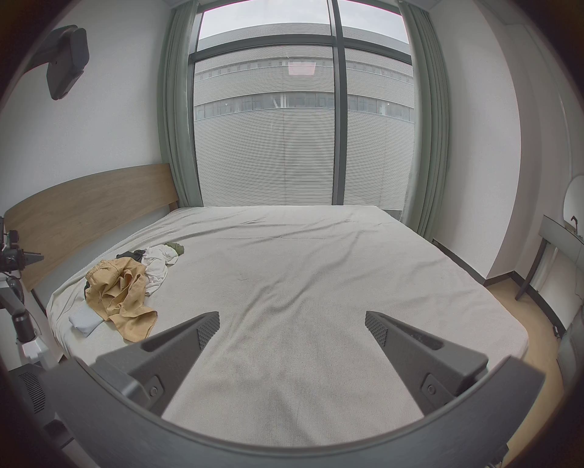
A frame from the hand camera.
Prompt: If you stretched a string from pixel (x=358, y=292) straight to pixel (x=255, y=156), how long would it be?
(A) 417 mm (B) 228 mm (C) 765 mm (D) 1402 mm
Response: (D) 1402 mm

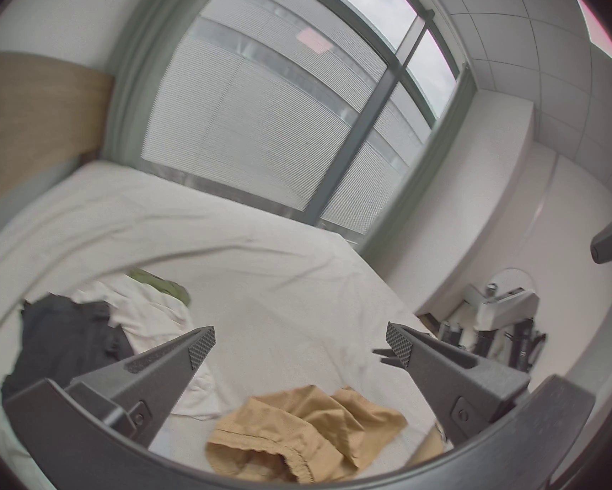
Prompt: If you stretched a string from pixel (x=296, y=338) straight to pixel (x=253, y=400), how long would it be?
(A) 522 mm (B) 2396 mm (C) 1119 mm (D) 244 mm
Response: (D) 244 mm

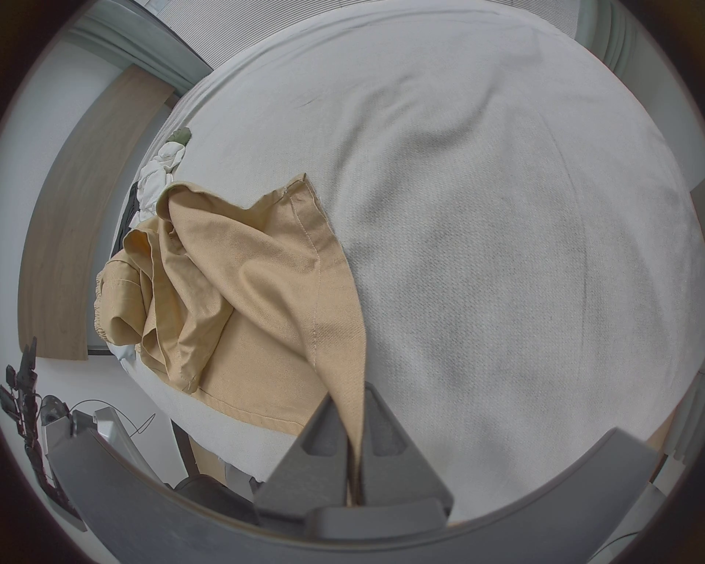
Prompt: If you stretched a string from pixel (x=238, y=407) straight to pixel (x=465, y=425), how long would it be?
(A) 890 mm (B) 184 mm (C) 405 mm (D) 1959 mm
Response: (B) 184 mm

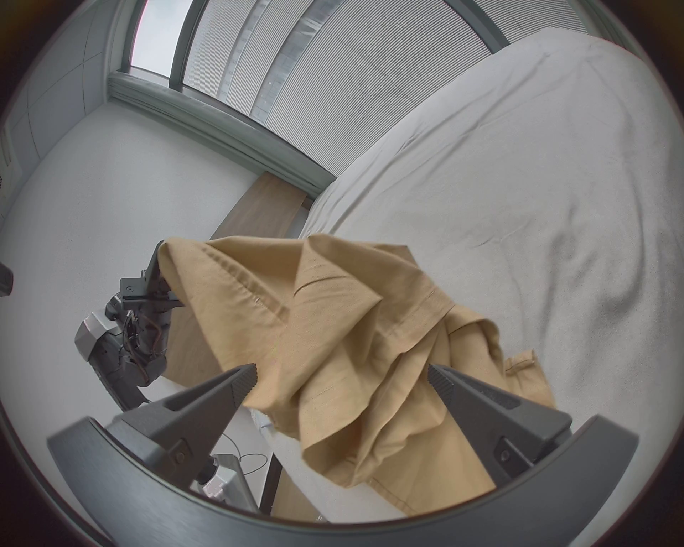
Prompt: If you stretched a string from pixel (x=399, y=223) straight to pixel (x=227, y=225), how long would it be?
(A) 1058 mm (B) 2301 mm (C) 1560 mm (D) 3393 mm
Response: (A) 1058 mm

